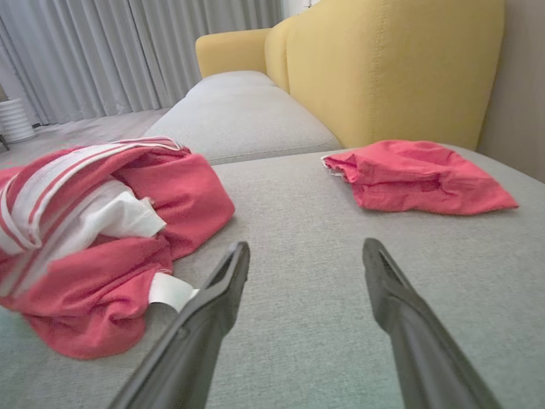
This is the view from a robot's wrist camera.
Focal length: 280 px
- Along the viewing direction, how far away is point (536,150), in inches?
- about 21 inches
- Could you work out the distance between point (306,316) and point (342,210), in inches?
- about 5 inches
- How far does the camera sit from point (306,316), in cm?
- about 19 centimeters
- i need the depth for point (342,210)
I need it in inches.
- about 12 inches
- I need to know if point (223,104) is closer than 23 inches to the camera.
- no
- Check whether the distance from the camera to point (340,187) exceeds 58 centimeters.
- no
